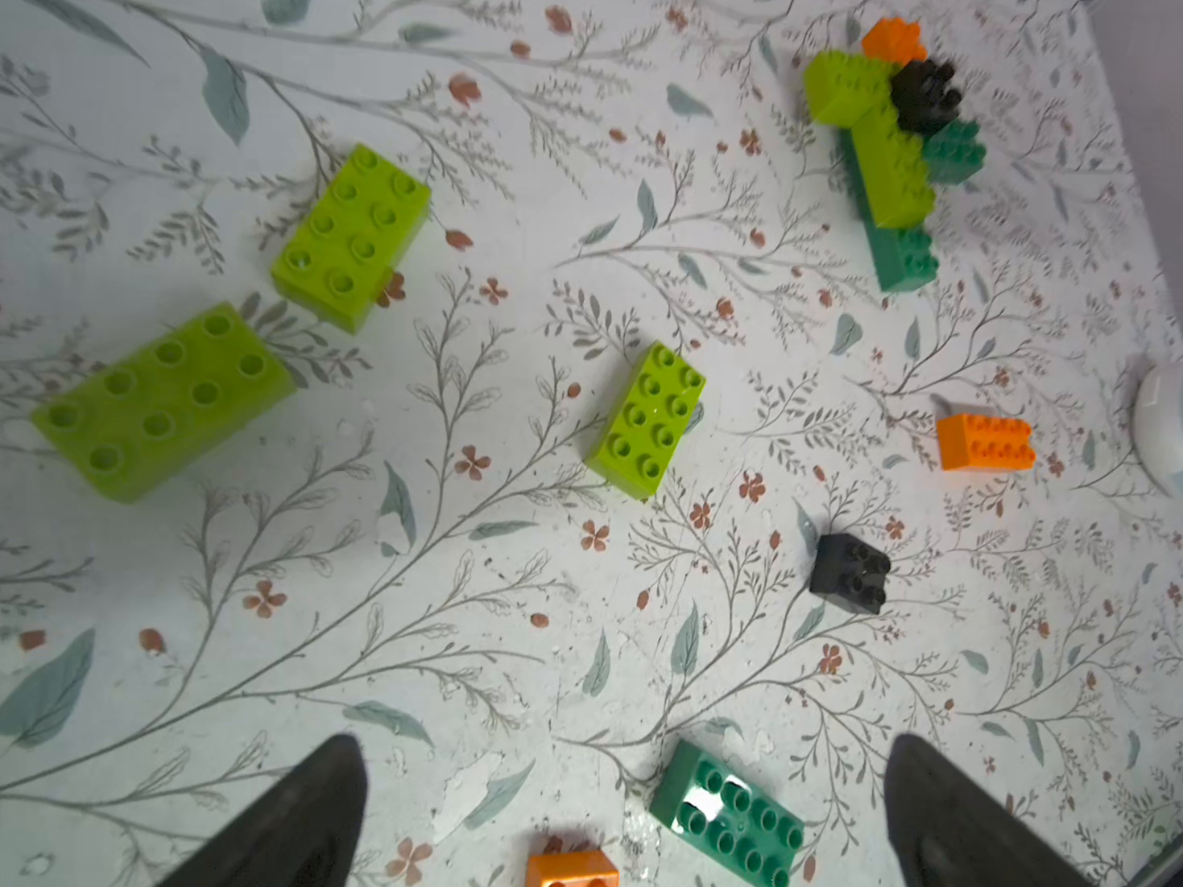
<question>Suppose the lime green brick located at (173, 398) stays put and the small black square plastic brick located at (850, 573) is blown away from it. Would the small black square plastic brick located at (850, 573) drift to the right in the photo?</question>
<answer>yes</answer>
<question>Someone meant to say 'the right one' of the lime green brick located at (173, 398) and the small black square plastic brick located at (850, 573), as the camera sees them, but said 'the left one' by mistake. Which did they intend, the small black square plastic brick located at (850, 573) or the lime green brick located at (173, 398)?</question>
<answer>the small black square plastic brick</answer>
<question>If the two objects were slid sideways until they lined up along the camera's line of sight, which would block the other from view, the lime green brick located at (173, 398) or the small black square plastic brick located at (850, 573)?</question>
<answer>the lime green brick</answer>
